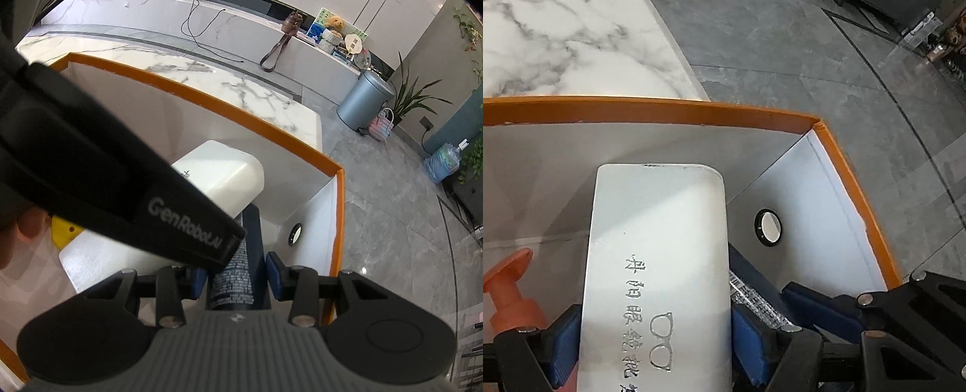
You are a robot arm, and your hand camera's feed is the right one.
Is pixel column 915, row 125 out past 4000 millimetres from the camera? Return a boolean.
false
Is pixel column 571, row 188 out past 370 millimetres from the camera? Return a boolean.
false
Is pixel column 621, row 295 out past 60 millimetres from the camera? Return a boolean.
true
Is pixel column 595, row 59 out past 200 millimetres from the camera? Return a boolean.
true
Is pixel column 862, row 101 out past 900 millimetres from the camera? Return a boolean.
true
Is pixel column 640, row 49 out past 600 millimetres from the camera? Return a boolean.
false
